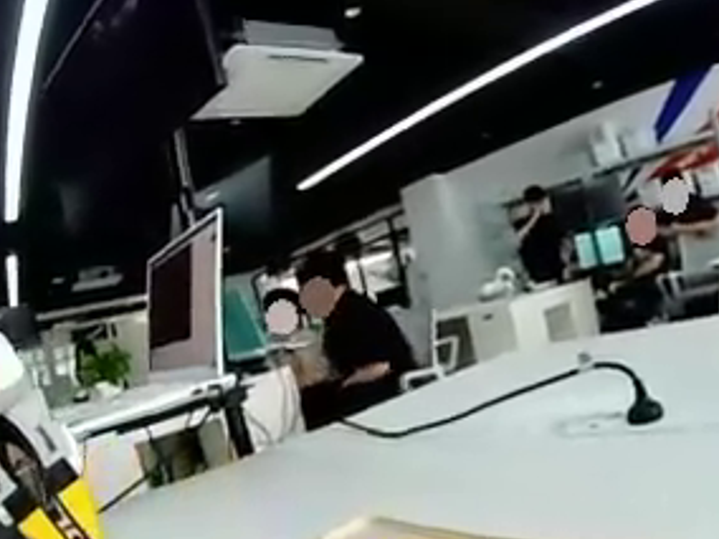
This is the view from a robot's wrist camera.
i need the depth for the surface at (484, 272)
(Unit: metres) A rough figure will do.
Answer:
Its depth is about 5.41 m.
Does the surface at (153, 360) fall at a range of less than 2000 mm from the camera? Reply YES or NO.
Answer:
YES
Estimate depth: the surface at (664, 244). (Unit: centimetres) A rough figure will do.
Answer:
419 cm, roughly.
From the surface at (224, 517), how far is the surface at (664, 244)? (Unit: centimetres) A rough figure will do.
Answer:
About 468 cm.
